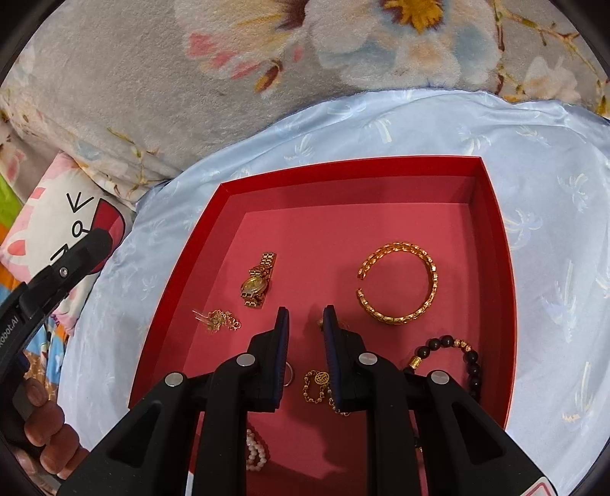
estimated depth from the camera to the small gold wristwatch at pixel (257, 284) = 19 cm
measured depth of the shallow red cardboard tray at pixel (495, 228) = 10 cm
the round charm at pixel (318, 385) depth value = 14 cm
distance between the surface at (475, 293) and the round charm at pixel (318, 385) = 12 cm
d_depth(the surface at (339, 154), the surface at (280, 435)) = 8 cm
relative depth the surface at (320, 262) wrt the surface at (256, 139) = -11 cm
